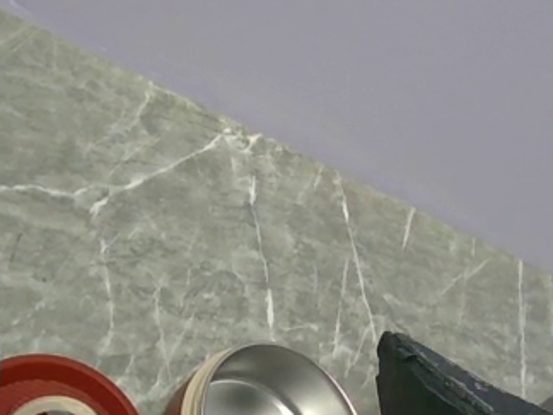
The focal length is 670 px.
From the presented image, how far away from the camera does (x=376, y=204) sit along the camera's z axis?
0.644 meters

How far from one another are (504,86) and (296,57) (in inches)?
7.04

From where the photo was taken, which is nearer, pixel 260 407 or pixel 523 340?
pixel 260 407

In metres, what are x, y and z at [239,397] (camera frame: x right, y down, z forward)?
(-0.023, 0.118, 0.409)

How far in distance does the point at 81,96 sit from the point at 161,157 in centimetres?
7.7

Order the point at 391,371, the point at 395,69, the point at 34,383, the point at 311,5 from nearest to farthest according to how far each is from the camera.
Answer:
1. the point at 391,371
2. the point at 34,383
3. the point at 311,5
4. the point at 395,69

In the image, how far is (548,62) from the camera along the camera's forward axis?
57.8 centimetres

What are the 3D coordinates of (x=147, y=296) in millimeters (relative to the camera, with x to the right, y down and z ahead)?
(-85, 59, 432)

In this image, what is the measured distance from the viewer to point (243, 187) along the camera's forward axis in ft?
1.807

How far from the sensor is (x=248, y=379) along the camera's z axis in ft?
1.356

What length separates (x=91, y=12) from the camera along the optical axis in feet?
1.734

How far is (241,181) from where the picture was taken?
0.554m

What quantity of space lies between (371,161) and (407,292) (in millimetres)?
131

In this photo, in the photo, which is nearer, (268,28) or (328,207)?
(268,28)

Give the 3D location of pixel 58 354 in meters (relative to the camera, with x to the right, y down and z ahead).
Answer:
(-0.126, 0.085, 0.372)

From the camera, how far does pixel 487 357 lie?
23.68 inches

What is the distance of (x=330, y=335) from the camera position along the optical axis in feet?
1.661

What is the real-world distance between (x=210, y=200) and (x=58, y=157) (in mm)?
121

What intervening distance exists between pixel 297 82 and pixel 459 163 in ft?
0.587

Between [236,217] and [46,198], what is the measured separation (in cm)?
15.2

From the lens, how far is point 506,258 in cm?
71.9

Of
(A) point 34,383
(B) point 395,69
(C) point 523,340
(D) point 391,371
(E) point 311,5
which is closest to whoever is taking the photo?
(D) point 391,371
